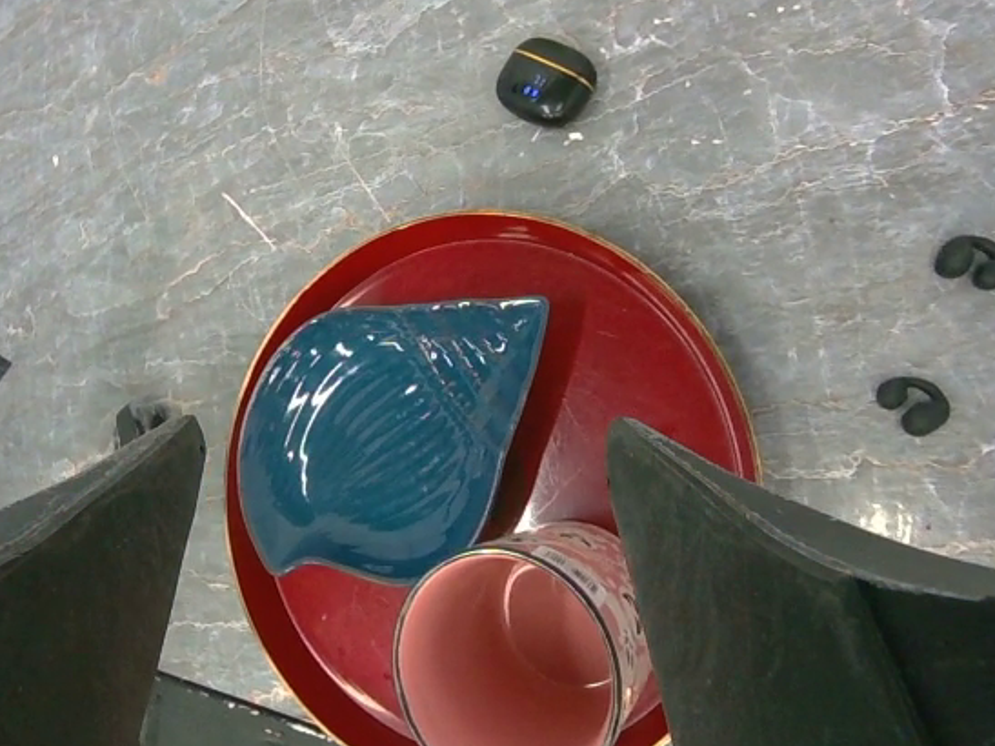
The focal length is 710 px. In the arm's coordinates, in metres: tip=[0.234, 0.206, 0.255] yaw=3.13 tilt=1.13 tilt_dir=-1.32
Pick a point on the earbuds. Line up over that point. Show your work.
Earbuds: at (915, 408)
Going straight down, the gripper lands at: (631, 456)
Gap right in the picture ~ 0.122 m
Gap up in the picture ~ 0.017 m
Picture right, in the arm's axes = (cos(yaw), sin(yaw)) = (cos(3.13), sin(3.13)) = (-1.000, 0.012)
Picture up, in the arm's axes = (-sin(yaw), cos(yaw)) = (-0.012, -1.000)
Move = gap right * picture right + gap up * picture up = 0.122 * (-1.000, 0.012) + 0.017 * (-0.012, -1.000) = (-0.122, -0.016) m
New position = tip + move = (0.234, 0.206) + (-0.122, -0.016) = (0.112, 0.190) m
Distance to move = sqrt((-0.122)**2 + (-0.016)**2) = 0.123 m
Lined up to begin with (within 0.02 m)? 0.123 >= 0.02, so no
